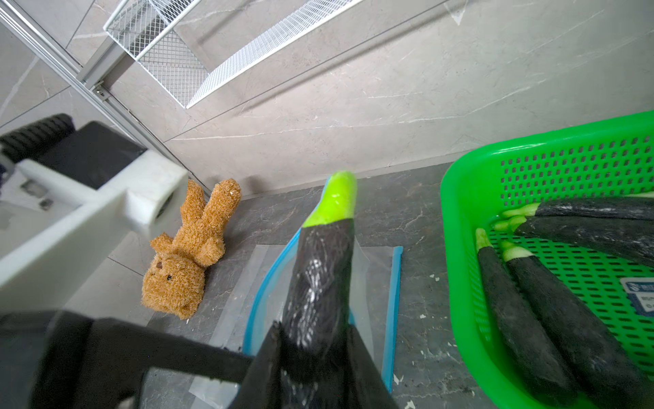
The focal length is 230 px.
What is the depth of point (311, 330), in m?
0.071
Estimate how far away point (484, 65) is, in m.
0.334
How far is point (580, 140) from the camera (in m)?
0.239
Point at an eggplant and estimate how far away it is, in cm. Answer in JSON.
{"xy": [548, 378], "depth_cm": 18.9}
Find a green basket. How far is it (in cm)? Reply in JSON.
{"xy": [498, 168], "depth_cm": 28.0}
